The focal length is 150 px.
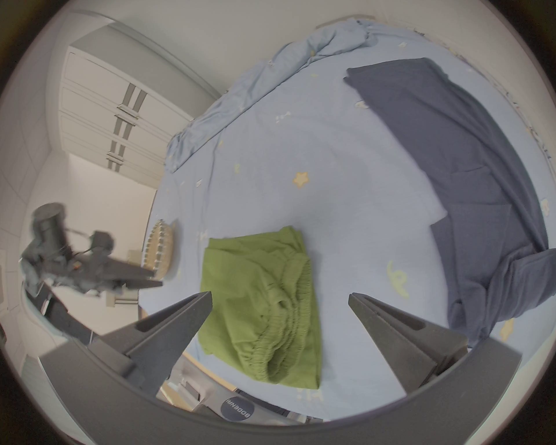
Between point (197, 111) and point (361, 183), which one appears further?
point (197, 111)

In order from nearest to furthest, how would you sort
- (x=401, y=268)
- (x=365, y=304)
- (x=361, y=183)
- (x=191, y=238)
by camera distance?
(x=365, y=304), (x=401, y=268), (x=361, y=183), (x=191, y=238)

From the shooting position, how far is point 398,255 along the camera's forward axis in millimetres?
164

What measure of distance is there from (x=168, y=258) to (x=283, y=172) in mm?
513

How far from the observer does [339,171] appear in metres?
0.244

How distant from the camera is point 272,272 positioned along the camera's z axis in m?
0.227

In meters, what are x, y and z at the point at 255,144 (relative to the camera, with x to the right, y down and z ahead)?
(-0.064, -0.230, 0.408)

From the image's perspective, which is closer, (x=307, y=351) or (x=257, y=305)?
(x=307, y=351)

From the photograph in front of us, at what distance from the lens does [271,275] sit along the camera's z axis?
222mm

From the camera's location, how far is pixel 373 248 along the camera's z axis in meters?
0.184

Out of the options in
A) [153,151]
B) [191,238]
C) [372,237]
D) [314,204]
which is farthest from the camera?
[153,151]

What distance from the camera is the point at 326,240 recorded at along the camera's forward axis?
0.226m

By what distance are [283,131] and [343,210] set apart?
0.273 metres

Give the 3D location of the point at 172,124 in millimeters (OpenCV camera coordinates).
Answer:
(-947, -888, 1031)

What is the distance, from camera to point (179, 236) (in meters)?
0.527

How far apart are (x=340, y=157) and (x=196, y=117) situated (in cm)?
139.5

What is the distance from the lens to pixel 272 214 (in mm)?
301

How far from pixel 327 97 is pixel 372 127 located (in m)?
0.173

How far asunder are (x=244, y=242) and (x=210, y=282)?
0.118 meters

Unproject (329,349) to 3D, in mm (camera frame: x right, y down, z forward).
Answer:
(77, 184, 172)

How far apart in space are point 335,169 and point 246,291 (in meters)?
0.266

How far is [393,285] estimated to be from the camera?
0.515 feet

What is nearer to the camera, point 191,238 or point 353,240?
point 353,240
